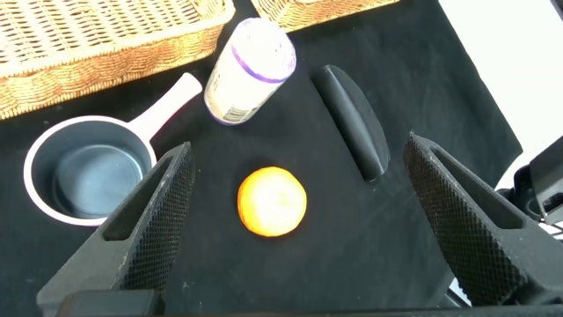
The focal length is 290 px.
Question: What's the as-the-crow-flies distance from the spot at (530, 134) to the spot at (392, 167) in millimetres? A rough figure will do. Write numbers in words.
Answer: Four hundred eighty-nine millimetres

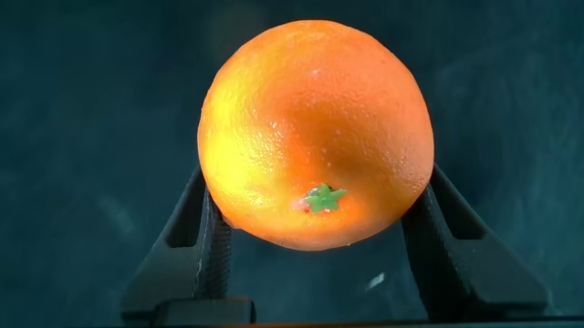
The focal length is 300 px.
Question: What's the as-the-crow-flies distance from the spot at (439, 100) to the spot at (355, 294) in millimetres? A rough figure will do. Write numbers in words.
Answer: One hundred thirty-three millimetres

